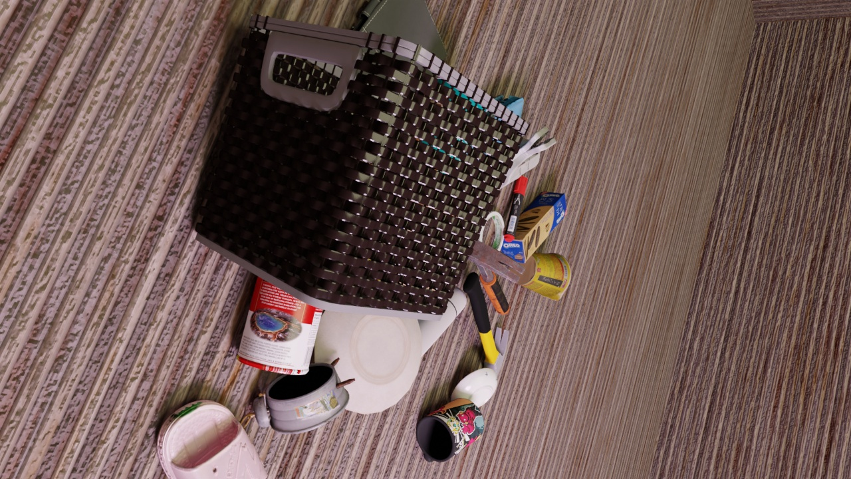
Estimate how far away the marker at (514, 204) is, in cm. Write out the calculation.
Edges: (522, 175), (507, 241)
Physical size parallel to the image plane ≈ 13.4 cm
Size in the image = √((522 - 507)² + (241 - 175)²) = 68 px
Focal length ≈ 610 px
Distance = focal length · physical size / size in the image = 610 · 13.4 / 68 = 120.2 cm
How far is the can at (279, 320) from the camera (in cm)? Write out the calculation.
Edges: (281, 289), (260, 370)
Physical size parallel to the image plane ≈ 10.0 cm
Size in the image = √((281 - 260)² + (370 - 289)²) = 84 px
Distance = focal length · physical size / size in the image = 610 · 10.0 / 84 = 72.6 cm
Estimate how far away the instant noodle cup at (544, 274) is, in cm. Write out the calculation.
Edges: (524, 264), (570, 282)
Physical size parallel to the image plane ≈ 10.4 cm
Size in the image = √((570 - 524)² + (282 - 264)²) = 49 px
Distance = focal length · physical size / size in the image = 610 · 10.4 / 49 = 129.5 cm
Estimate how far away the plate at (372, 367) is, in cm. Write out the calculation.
Edges: (315, 357), (422, 357)
Physical size parallel to the image plane ≈ 15.6 cm
Size in the image = 422 - 315 = 107 px
Distance = focal length · physical size / size in the image = 610 · 15.6 / 107 = 88.9 cm
